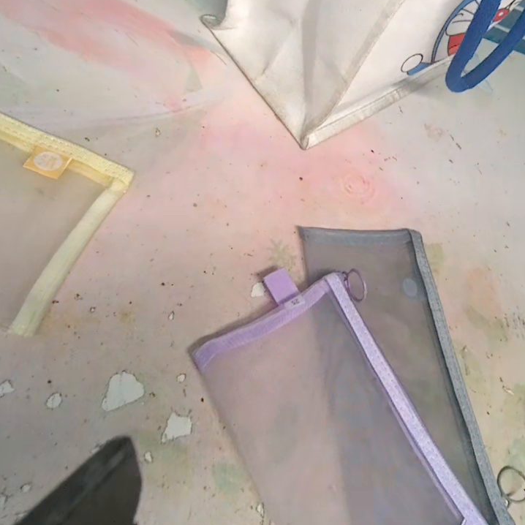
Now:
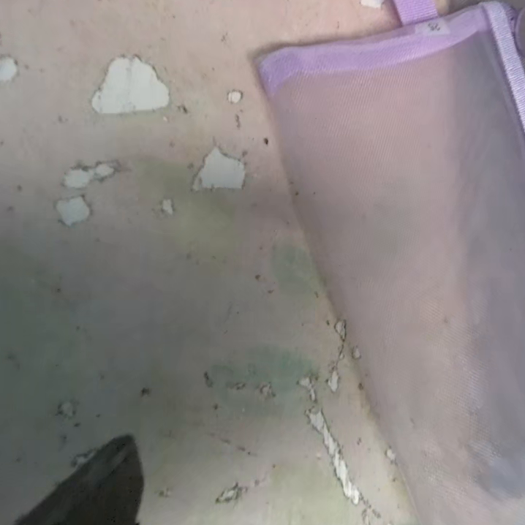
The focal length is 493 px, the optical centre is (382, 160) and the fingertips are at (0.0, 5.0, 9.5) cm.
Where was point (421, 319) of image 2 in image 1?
[313, 490]
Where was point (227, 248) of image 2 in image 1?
[185, 473]
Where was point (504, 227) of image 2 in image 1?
[360, 413]
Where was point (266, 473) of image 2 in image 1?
out of view
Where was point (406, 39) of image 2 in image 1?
[280, 313]
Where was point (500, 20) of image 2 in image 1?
[336, 283]
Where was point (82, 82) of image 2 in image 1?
[96, 395]
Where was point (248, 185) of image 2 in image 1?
[194, 430]
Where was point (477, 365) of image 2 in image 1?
[352, 513]
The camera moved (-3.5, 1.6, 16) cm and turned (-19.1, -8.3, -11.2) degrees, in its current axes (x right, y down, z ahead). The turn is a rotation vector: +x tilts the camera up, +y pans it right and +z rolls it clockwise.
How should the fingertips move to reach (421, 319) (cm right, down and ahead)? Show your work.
Same point in image 1: (313, 490)
Lens distortion: small, but non-square pixels can throw off triangulation
Depth ≈ 18.3 cm
Right of the camera ≈ 1.5 cm
Down from the camera ≈ 5.5 cm
From the fingertips = (right, down, depth) - fingertips = (1.5, 5.5, 18.3) - (0.0, 5.0, 9.5) = (1.5, 0.5, 8.8) cm
If I closed now, would that point be between the fingertips? no
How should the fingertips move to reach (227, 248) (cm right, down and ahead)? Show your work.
Same point in image 1: (185, 473)
Lens distortion: small, but non-square pixels can throw off triangulation
Depth ≈ 15.5 cm
Right of the camera ≈ -4.8 cm
Down from the camera ≈ 2.6 cm
From the fingertips = (right, down, depth) - fingertips = (-4.8, 2.6, 15.5) - (0.0, 5.0, 9.5) = (-4.8, -2.4, 6.0) cm
If I closed now, would that point be between the fingertips? no
